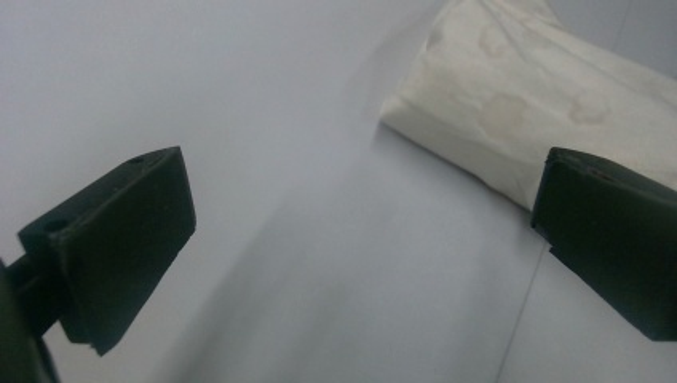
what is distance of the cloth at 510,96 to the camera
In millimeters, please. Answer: That's 139mm.
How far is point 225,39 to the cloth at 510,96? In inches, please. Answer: Estimated: 5.6in.
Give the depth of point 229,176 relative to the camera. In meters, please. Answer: 0.147m, roughly.
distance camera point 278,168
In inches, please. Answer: Looks like 6.0in.
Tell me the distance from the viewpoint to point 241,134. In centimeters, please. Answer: Depth: 15.5cm.
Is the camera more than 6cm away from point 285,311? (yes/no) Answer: yes
